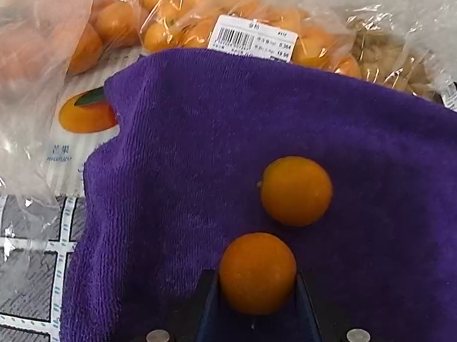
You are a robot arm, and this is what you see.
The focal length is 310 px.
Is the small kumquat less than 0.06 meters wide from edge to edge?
yep
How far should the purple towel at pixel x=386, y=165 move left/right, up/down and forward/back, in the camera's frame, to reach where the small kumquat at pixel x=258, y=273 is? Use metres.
left by 0.087 meters; down by 0.051 meters; back by 0.081 meters
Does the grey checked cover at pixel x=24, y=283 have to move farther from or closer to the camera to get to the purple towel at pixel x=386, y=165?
farther
